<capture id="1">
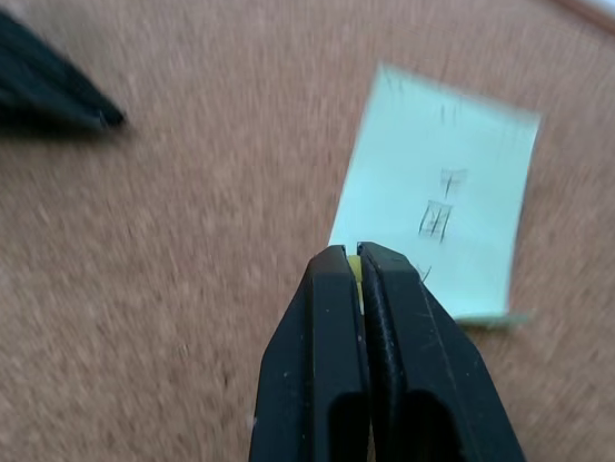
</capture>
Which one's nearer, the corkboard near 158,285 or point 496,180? The corkboard near 158,285
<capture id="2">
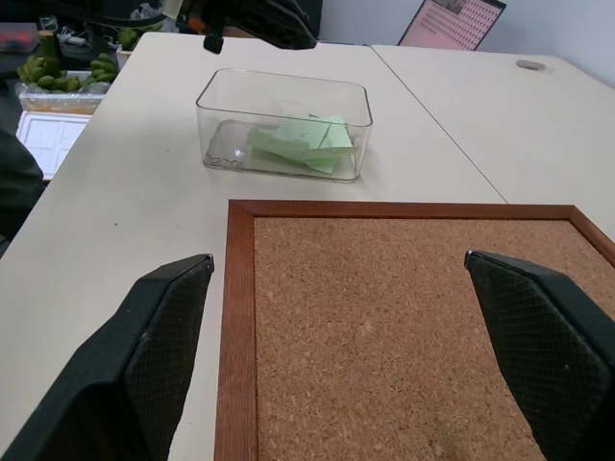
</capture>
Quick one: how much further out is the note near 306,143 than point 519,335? Roughly 0.256 meters
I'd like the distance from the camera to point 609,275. Roughly 0.258 meters
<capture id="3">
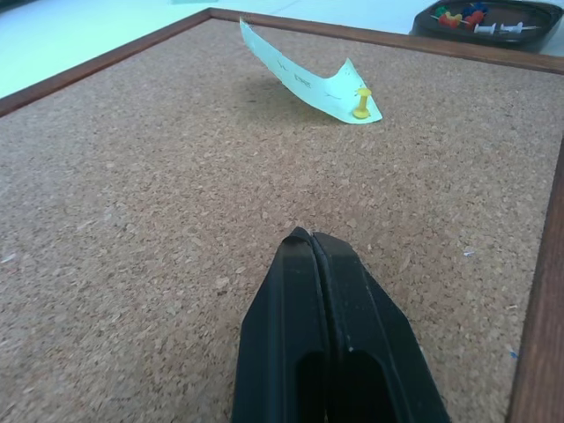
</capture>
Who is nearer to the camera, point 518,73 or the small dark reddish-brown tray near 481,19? Point 518,73
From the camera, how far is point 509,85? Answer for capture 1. Roughly 0.166 meters
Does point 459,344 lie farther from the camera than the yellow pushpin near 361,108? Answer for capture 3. No
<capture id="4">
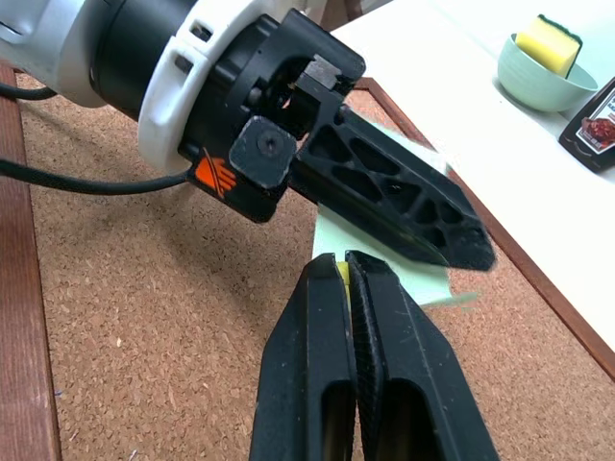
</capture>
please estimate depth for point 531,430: Roughly 0.173 meters
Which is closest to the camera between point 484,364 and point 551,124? Point 484,364
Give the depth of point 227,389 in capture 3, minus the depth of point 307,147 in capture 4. -0.021 meters
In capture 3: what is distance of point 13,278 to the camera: Roughly 0.112 meters
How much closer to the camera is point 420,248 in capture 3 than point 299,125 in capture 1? 0.034 meters
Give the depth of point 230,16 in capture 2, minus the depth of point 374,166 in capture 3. 0.126 meters
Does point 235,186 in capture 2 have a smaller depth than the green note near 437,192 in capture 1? No
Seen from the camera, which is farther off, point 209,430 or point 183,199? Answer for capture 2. Point 183,199
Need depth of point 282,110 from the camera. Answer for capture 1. Roughly 0.148 meters
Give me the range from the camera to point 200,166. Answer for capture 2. Roughly 0.329 meters
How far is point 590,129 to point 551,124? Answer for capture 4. Roughly 0.057 meters
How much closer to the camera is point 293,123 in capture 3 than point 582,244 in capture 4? 0.152 meters
